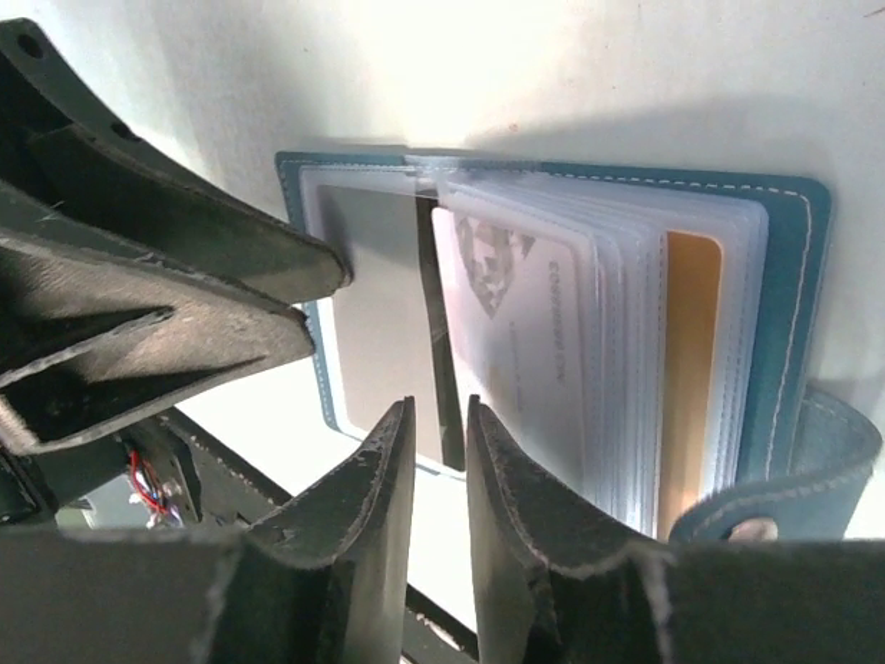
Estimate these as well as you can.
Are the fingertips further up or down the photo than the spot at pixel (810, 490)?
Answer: up
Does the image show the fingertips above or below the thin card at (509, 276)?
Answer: below
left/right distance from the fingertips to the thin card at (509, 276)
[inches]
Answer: right by 0.6 in
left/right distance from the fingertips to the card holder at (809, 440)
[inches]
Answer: right by 2.9 in
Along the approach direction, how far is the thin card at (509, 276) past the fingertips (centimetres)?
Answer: 0.9 cm
